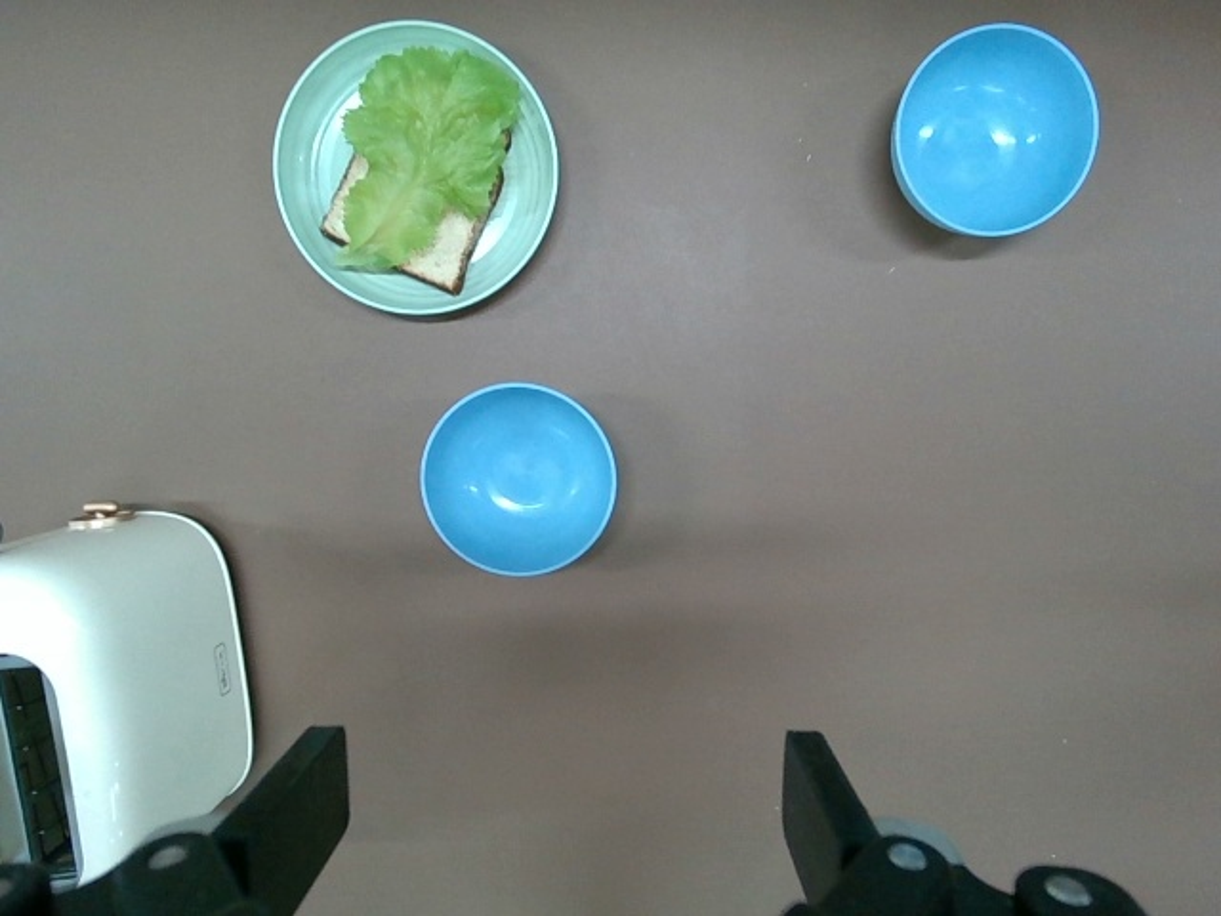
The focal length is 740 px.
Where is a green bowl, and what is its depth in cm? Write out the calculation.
Pixel: (311, 153)
Opposite edges: (312, 65), (517, 270)
Size in pixels = √((517 − 312)² + (270 − 65)²) = 290 px
Actual size ≈ 20.1 cm
Depth = focal length × actual size / size in pixels = 740 × 20.1 / 290 = 51.3 cm
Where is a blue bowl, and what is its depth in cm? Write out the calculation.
Pixel: (994, 138)
Opposite edges: (893, 129), (1097, 129)
Size in pixels = 1097 − 893 = 204 px
Actual size ≈ 13.2 cm
Depth = focal length × actual size / size in pixels = 740 × 13.2 / 204 = 47.9 cm
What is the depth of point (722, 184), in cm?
53.8
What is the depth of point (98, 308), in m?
0.549
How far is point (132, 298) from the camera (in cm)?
54.9
